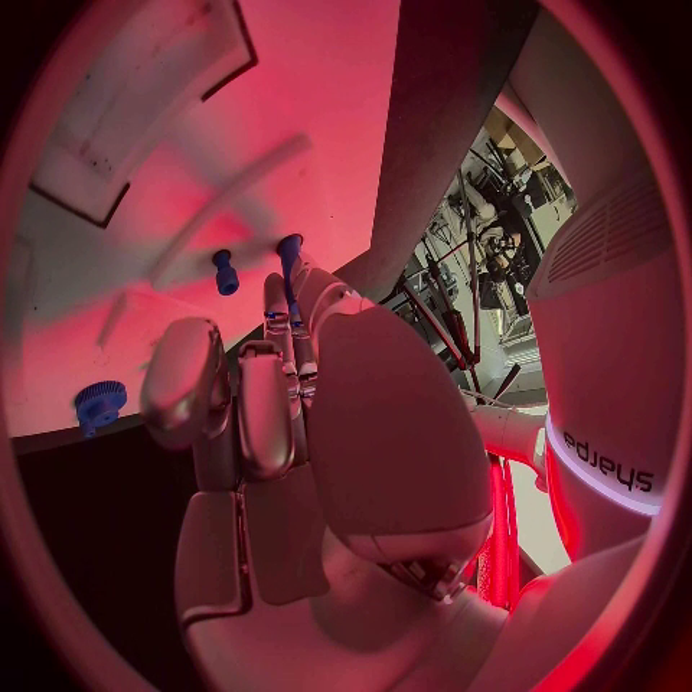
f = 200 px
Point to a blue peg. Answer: (289,258)
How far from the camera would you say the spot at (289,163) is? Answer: 8.0 cm
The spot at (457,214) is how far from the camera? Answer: 209.6 cm
